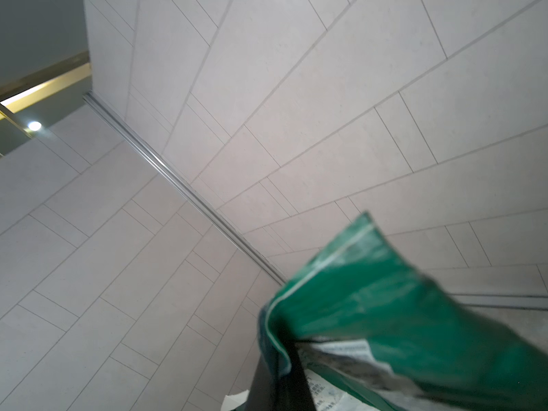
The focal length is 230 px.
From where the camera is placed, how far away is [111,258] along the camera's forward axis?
2.261 ft

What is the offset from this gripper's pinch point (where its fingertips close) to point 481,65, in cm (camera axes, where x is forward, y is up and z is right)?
(18.0, 20.6, 23.9)

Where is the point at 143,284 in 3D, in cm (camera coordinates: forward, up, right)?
(71.6, -23.1, -40.5)

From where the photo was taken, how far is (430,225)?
439 mm

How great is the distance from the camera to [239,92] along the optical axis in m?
0.466

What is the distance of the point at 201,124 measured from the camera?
1.904 feet

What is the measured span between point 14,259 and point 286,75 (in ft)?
2.516

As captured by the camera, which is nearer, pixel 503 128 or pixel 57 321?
pixel 503 128

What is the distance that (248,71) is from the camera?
426 mm

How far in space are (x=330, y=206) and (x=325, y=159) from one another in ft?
0.394

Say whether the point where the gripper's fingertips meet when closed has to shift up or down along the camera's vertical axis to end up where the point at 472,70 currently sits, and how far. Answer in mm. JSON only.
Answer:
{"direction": "up", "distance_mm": 205}

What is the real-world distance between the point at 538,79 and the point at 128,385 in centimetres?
100.2

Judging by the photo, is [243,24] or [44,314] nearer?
[243,24]

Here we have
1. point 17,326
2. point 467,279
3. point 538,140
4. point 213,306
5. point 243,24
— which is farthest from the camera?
point 213,306

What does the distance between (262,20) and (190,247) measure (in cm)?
66.6

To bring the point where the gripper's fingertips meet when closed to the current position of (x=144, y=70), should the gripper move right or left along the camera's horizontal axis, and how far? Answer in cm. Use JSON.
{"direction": "left", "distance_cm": 30.2}

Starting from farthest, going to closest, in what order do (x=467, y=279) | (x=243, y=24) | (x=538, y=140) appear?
(x=467, y=279)
(x=243, y=24)
(x=538, y=140)

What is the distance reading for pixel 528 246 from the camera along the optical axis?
37.7 centimetres

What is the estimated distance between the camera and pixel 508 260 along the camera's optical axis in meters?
0.408

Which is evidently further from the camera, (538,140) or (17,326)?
(17,326)

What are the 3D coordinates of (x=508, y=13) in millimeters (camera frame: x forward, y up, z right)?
(239, 179, 236)

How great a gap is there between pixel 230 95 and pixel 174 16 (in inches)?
5.77

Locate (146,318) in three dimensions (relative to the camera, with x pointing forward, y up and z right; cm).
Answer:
(69.6, -32.5, -38.9)

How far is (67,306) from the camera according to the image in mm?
610

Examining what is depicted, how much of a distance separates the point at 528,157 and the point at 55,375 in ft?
3.389

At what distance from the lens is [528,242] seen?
0.374 meters

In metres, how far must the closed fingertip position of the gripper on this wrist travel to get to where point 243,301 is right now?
0.842
